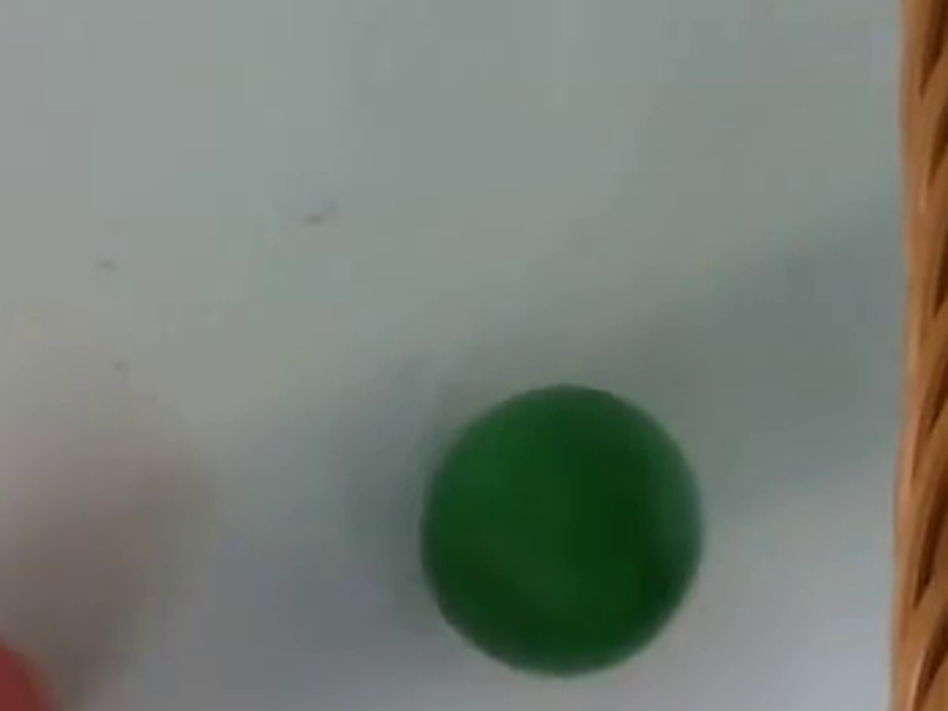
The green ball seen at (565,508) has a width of 1.7 inches.
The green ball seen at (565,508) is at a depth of 9.7 inches.
